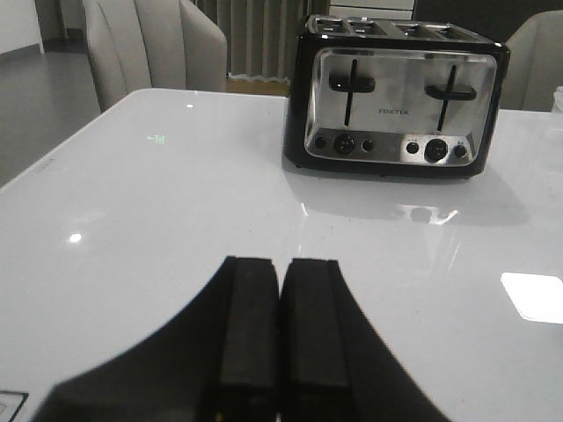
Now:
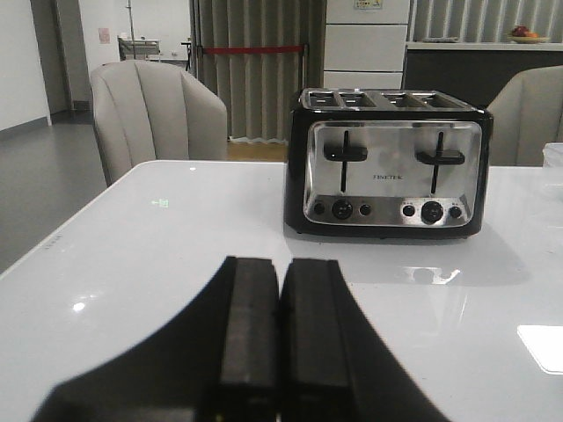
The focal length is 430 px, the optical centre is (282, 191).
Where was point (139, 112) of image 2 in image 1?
[135, 39]
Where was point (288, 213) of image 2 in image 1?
[288, 146]
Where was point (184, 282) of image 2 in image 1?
[181, 210]
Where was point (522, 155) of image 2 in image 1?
[529, 99]
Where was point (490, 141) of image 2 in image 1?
[503, 78]
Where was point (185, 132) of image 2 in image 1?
[182, 63]
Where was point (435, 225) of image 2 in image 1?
[437, 164]
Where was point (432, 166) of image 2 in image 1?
[441, 101]
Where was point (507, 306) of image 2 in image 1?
[504, 245]
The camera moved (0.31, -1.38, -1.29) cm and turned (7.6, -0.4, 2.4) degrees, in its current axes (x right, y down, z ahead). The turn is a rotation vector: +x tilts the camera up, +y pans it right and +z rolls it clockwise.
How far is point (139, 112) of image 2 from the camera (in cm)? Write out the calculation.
Match in image 1: (135, 39)
Lens distortion: small
With the camera's turn undone = (135, 39) rotated by (-7.6, 0.4, -2.4) degrees = (139, 107)
Disparity in y = 107 − 112 = -5 px, too small to triangulate
Estimated depth ≈ 151.7 cm
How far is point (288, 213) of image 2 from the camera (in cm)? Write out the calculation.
Match in image 1: (288, 146)
Lens distortion: small
With the camera's turn undone = (288, 146) rotated by (-7.6, 0.4, -2.4) degrees = (290, 203)
Disparity in y = 203 − 213 = -10 px
Pixels from centre = 203 − 191 = 12 px
Depth = (focal length × move down − pixels from centre × move ahead) / disparity = (430 × (-1.38) − 12 × (-1.29)) / (-10) = (-593.4 − (-15.48)) / (-10) = -577.92 / (-10) = 57.8 cm
